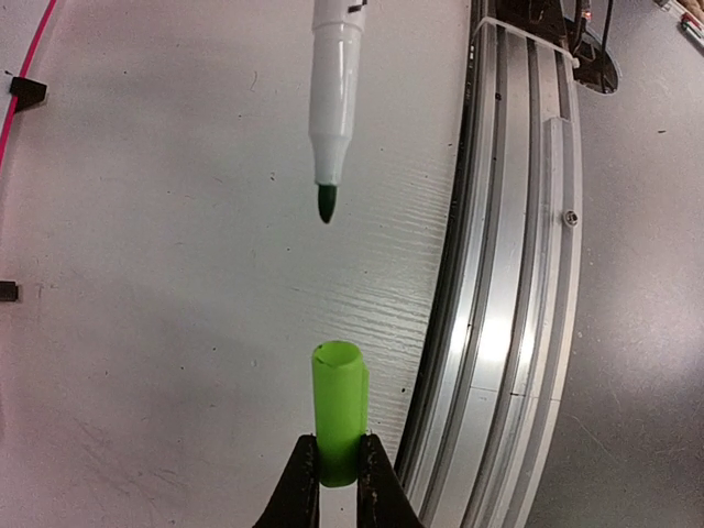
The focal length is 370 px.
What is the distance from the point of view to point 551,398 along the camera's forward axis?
201mm

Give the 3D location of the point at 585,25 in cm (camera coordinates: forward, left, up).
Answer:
(26.8, -24.1, 23.0)

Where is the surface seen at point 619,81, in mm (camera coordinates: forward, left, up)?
(269, -271, 171)

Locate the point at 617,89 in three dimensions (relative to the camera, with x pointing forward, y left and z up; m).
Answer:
(0.266, -0.262, 0.160)

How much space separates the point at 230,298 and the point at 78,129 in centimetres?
17.4

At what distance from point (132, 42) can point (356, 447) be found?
31.5 centimetres

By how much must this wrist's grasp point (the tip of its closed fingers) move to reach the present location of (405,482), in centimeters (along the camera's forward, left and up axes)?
(9.8, -3.7, -8.1)

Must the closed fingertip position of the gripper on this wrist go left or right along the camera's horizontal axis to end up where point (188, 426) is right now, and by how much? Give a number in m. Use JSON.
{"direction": "left", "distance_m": 0.089}

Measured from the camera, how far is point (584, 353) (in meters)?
0.211

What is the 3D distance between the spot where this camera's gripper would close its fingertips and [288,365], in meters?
0.113

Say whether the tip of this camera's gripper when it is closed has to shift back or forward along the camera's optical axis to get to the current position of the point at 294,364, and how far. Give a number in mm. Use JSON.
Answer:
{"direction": "forward", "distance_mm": 109}

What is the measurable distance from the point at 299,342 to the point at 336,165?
0.520 feet

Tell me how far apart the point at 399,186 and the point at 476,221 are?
53 millimetres

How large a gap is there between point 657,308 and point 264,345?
0.296 m

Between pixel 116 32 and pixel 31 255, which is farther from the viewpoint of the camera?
pixel 116 32

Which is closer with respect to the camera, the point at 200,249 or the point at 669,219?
the point at 200,249

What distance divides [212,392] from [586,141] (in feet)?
1.053

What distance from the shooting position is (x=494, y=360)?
204 millimetres

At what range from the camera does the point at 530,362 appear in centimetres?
20.5

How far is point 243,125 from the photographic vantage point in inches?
8.96

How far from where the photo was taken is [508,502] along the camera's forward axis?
0.186 metres

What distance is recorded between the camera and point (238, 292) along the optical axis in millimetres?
207

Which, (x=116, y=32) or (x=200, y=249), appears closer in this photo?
(x=200, y=249)

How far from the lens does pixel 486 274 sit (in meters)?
0.215

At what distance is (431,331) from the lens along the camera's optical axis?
216mm
